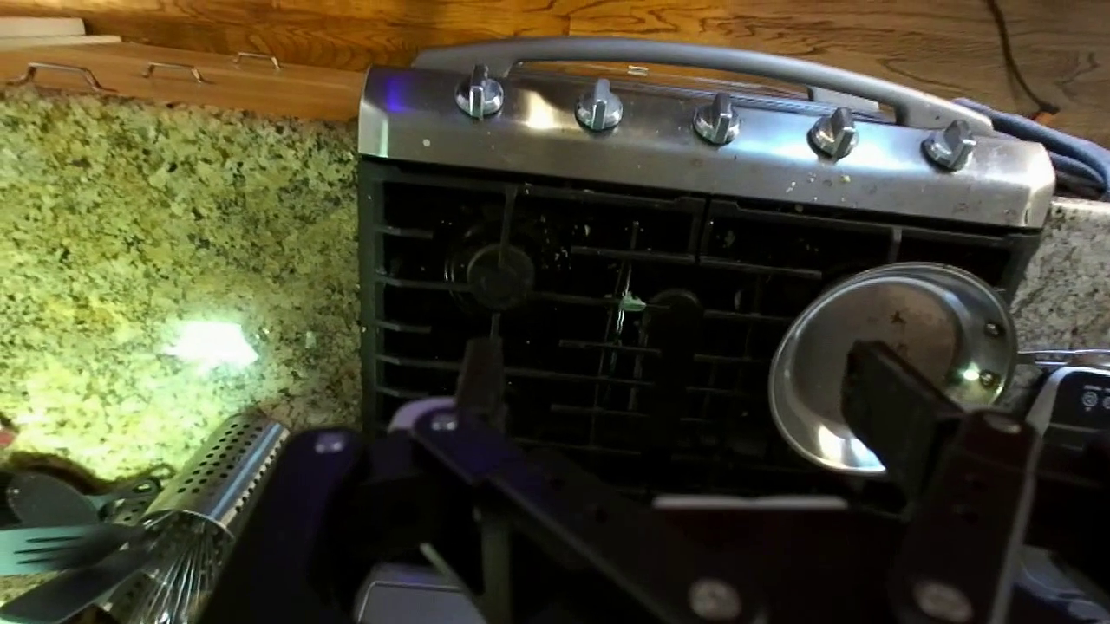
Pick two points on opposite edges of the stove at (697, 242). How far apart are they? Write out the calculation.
Actual size ≈ 54.7 cm
Edges: (673, 491), (716, 48)
Size in pixels = √((716 - 673)² + (491 - 48)²) = 445 px
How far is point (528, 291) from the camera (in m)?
0.737
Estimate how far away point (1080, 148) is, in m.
0.726
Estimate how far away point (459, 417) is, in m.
0.114
